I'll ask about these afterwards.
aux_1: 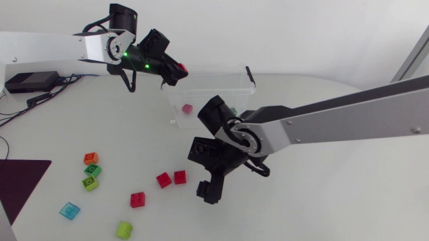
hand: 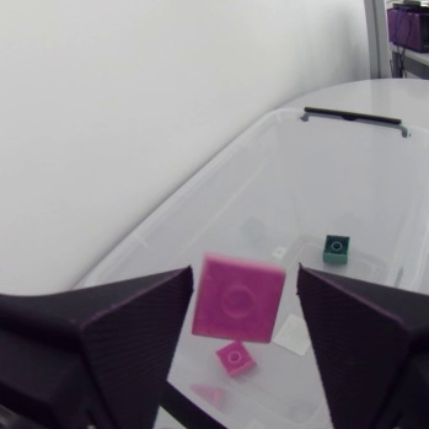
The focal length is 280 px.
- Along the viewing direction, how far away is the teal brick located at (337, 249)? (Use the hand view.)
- 330 mm.
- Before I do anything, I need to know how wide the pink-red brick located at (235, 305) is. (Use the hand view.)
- 30 mm.
